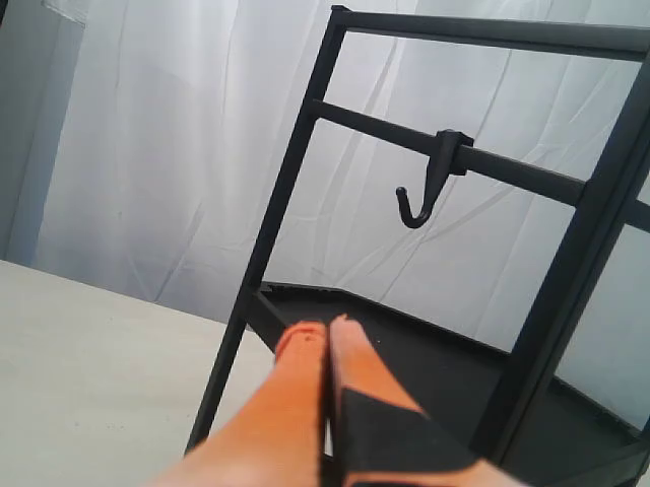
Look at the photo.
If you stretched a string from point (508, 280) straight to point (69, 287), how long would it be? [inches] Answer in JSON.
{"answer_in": 26.8}
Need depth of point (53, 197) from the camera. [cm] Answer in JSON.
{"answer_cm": 85.4}
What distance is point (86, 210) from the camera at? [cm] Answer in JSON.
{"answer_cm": 86.1}
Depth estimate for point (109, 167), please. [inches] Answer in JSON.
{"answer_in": 33.1}
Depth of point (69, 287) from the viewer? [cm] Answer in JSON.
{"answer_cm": 75.0}
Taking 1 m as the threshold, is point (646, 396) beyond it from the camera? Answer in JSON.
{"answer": false}
